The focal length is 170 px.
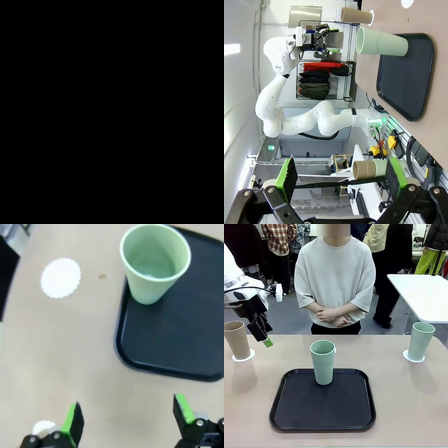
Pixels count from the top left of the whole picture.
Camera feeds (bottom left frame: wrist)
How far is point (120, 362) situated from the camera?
1.115 feet

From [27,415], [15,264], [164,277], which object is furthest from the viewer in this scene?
[15,264]

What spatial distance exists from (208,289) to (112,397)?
0.32m

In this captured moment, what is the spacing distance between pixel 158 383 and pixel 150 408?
0.184 feet

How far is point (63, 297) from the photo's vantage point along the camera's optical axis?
0.36 m

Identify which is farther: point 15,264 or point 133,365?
point 15,264

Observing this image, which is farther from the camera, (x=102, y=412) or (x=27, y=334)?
(x=27, y=334)

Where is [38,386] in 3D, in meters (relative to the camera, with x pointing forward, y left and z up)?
(0.357, 0.172, -0.115)

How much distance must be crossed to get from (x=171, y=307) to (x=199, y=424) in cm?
28.2

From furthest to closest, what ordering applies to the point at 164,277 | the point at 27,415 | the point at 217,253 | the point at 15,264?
the point at 15,264, the point at 27,415, the point at 217,253, the point at 164,277

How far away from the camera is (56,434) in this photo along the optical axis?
0.305 feet

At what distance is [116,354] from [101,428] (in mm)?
171

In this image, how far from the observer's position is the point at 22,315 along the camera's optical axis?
1.214 ft

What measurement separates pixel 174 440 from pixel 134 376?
184 millimetres

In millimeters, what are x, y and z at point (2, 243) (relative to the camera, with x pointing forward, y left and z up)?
(496, 429, 362)

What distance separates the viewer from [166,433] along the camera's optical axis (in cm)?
32.1

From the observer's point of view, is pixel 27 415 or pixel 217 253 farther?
pixel 27 415

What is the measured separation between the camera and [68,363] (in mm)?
352

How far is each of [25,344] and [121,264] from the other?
0.935ft

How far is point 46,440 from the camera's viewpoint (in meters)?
0.09

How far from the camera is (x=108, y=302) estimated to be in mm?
348

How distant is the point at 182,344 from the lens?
32.6 centimetres

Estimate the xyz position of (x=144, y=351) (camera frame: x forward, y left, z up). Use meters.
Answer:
(0.334, -0.065, -0.030)
